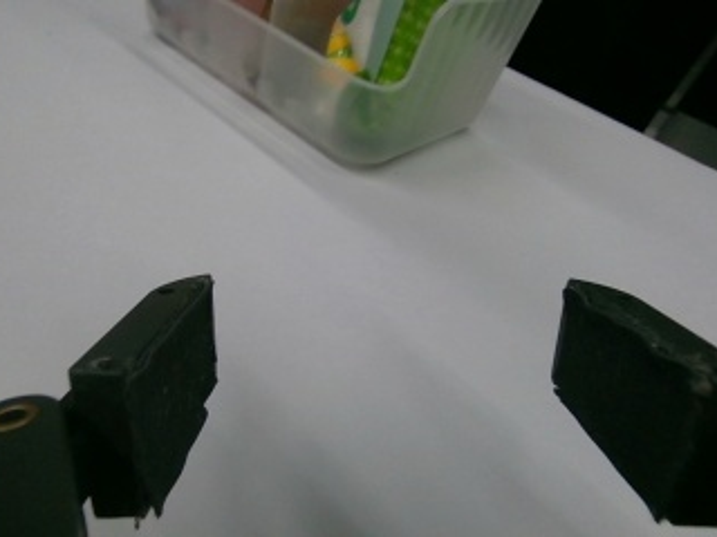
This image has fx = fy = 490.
**Question:** How far back from the lens is the point at (59, 350)? Roughly is fine.
**Answer:** Maybe 15 cm.

**Question:** Measured from the camera, is the point at (115, 153) farther than the point at (599, 215)?
**Answer:** nope

**Question:** What's the depth of the point at (7, 256) in this frame? Roughly is fine.
**Answer:** Estimated at 17 cm.

**Question:** how much farther is the point at (458, 491) compared to the point at (684, 399)
Roughly is fine.
**Answer:** 8 cm.

**Question:** What's the z-distance of the point at (258, 455) from the camera? Roughly is fine.
**Answer:** Maybe 14 cm.

**Question:** distance the point at (258, 455) and the point at (684, 399)
Roughly is fine.
**Answer:** Approximately 11 cm.

